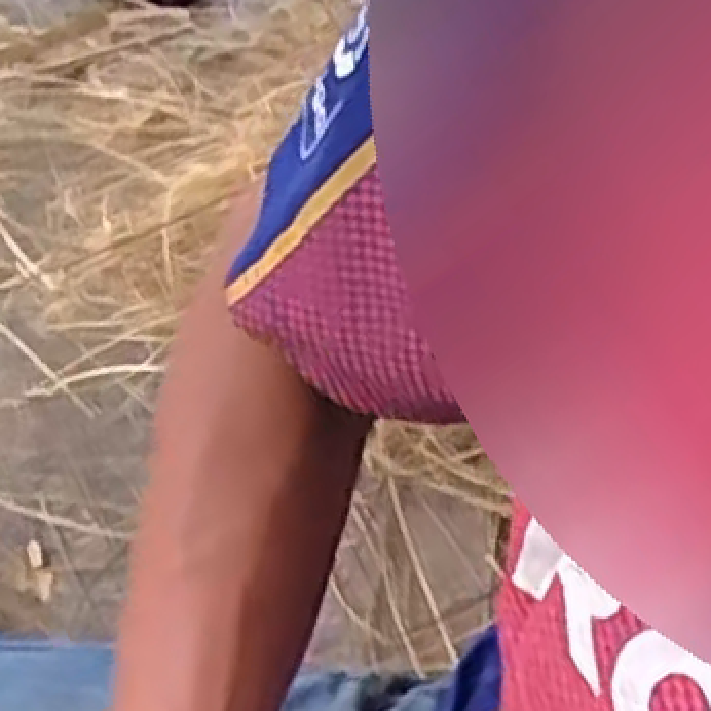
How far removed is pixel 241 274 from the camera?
1.270ft

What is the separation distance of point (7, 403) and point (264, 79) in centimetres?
44.7

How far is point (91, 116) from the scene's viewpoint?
1.362 meters

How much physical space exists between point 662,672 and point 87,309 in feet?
2.830

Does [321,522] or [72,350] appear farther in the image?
[72,350]

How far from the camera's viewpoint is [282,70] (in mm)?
1269

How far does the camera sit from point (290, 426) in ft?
1.321

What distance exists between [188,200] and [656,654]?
84.4cm

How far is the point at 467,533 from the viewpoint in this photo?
992 mm

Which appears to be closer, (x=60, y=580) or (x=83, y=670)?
(x=83, y=670)

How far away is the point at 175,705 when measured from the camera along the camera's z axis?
38.1 cm

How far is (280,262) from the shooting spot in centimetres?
37.6

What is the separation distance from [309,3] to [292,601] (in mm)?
926

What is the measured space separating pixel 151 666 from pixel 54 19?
137.3 cm

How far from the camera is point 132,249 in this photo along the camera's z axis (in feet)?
3.668

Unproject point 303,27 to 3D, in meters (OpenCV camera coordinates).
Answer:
(-0.051, -0.322, 1.234)

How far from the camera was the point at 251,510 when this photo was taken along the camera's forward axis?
1.303 feet

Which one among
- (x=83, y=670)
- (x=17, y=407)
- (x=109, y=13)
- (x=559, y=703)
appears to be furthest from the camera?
(x=109, y=13)

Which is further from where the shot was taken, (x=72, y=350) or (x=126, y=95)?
(x=126, y=95)

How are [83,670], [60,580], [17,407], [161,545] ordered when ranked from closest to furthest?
[161,545], [83,670], [60,580], [17,407]

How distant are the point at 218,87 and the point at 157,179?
0.191 meters

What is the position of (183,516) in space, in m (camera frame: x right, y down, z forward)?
(-0.053, 0.050, 0.397)

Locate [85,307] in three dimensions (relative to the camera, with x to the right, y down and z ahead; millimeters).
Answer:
(-234, -42, 1093)
